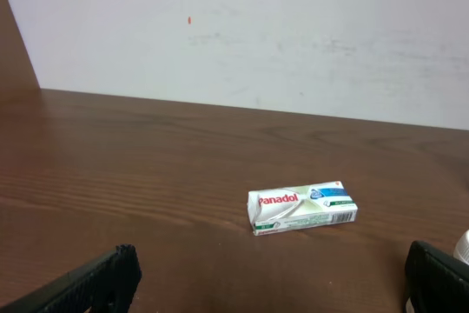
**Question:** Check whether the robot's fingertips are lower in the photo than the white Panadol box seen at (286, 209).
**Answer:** Yes.

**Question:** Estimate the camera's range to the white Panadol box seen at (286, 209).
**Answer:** It's roughly 32 cm from the lens.

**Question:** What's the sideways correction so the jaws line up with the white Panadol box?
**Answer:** Should be 2 cm to the right.

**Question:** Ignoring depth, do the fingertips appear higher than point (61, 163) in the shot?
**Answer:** No.

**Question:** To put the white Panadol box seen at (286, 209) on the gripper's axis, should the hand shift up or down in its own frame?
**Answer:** The gripper should go down.

